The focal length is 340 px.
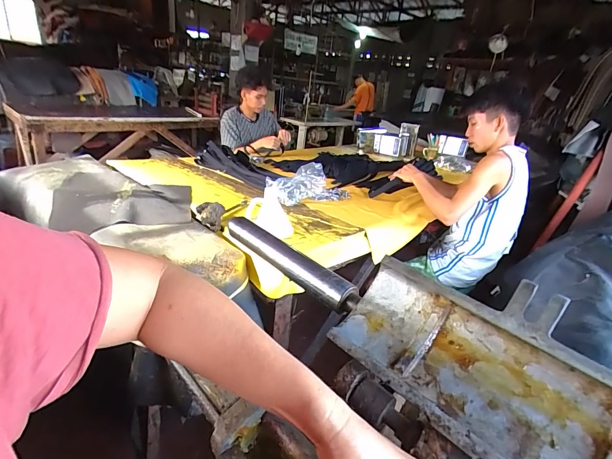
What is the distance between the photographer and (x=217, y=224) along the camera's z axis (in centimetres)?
113.0

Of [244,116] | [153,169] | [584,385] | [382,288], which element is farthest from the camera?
[244,116]

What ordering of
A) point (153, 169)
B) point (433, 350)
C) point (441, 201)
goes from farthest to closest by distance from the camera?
point (153, 169) > point (441, 201) > point (433, 350)

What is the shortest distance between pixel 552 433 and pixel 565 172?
269.7 cm

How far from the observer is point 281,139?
2.47 meters

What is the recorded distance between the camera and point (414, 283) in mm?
357

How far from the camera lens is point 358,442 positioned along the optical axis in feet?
0.79

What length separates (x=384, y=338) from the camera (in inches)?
13.83

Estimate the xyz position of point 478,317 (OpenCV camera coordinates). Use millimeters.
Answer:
(161, 82, 319)

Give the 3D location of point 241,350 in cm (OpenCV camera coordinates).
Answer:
(-5.2, 9.8, 27.7)

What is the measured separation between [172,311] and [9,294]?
0.393 ft

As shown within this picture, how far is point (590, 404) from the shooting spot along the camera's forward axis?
26.4 centimetres

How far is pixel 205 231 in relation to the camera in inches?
41.74

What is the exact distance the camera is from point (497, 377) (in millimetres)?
298

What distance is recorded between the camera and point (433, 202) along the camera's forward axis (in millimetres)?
1351

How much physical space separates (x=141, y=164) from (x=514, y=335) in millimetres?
1900

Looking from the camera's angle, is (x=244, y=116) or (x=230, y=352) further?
(x=244, y=116)

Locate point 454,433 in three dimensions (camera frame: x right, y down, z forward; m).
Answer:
(0.119, 0.164, 0.274)

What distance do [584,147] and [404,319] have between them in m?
2.42

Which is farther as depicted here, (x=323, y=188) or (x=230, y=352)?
(x=323, y=188)

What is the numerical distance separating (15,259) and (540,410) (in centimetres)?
39.4

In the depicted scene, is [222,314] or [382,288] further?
[382,288]

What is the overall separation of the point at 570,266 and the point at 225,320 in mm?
1288
